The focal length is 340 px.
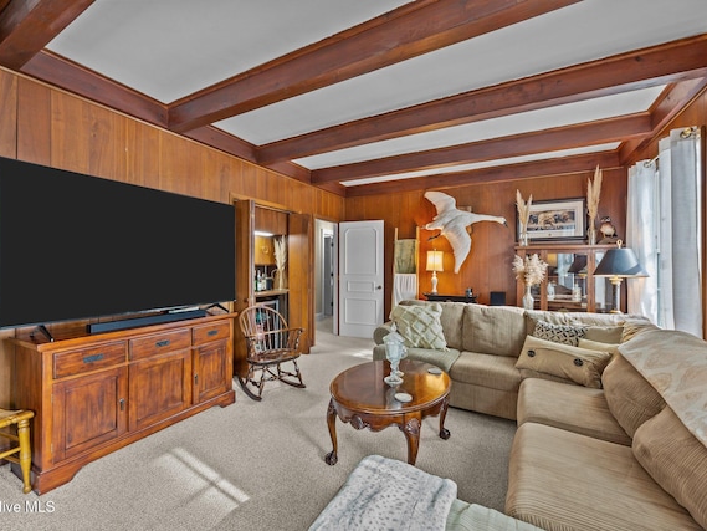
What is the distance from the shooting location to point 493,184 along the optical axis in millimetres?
5248

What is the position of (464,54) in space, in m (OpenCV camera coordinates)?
(0.75, -1.44, 2.34)

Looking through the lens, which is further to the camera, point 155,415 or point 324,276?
point 324,276

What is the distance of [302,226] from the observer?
4882 mm

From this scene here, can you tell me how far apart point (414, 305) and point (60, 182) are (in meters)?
3.39

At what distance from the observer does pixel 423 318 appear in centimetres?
355

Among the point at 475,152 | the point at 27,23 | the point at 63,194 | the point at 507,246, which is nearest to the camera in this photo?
the point at 27,23

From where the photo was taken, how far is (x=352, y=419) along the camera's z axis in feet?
6.61

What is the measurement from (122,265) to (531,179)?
202 inches

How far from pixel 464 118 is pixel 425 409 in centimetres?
237

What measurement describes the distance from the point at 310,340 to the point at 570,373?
11.0ft

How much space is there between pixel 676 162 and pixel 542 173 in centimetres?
231

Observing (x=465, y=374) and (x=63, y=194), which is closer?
(x=63, y=194)

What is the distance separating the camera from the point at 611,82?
8.13 ft

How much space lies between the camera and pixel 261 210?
4608mm

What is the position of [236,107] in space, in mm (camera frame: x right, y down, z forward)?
(-946, -1273, 2683)

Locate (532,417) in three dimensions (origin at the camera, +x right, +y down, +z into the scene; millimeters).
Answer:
(1064, 906, 2067)

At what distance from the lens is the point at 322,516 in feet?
3.71

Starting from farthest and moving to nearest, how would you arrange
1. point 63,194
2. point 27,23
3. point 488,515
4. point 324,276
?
point 324,276 > point 63,194 > point 27,23 > point 488,515

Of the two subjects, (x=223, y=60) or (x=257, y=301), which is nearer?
(x=223, y=60)

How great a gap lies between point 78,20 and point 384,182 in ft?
14.7

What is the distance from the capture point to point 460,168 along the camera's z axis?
202 inches

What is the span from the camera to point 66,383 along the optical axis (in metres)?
2.05
